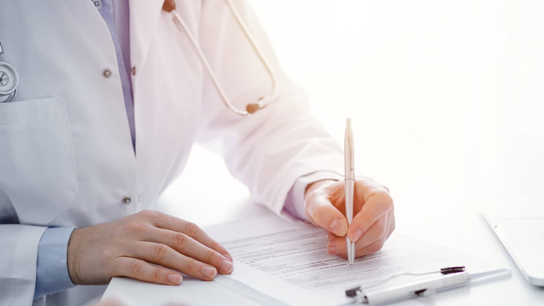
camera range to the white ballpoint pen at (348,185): 72.6 centimetres
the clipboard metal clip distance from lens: 61.8 centimetres
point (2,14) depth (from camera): 79.1 centimetres
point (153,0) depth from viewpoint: 88.5 centimetres
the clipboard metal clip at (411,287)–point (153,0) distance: 48.8 centimetres
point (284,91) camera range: 102.8 centimetres
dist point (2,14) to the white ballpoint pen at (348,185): 40.6 centimetres
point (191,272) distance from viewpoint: 66.6 centimetres
